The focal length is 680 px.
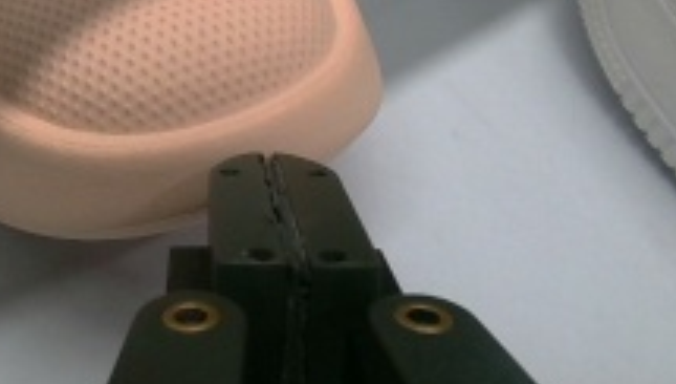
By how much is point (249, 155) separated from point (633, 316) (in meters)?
0.096

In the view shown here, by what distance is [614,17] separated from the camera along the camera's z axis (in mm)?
182

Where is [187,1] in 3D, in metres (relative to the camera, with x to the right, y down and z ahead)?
(-0.027, -0.034, 0.121)

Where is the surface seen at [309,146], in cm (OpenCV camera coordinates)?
(-0.5, -0.7, 11.3)

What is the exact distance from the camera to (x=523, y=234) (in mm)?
160

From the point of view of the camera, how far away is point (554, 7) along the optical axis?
211mm

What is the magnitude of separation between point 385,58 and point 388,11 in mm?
19

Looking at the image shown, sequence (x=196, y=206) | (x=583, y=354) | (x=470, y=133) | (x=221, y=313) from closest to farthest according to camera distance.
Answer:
(x=221, y=313), (x=196, y=206), (x=583, y=354), (x=470, y=133)

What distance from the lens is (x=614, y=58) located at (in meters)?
0.183

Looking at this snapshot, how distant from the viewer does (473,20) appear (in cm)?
20.1

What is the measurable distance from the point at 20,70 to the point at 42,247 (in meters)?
0.039

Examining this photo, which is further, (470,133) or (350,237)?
(470,133)

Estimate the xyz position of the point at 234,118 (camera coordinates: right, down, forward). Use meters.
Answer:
(-0.016, -0.011, 0.104)

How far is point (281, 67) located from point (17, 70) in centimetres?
4.4

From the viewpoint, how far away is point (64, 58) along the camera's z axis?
111mm

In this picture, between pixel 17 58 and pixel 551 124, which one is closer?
pixel 17 58

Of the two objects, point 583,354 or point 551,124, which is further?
point 551,124

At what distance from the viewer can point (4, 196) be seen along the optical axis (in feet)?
0.349

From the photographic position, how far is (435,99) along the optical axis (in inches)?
7.05

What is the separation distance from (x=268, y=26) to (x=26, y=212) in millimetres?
51

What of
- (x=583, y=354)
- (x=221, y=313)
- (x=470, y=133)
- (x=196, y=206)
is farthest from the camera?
(x=470, y=133)

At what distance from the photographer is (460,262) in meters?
0.152

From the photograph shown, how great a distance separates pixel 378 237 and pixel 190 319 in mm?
81
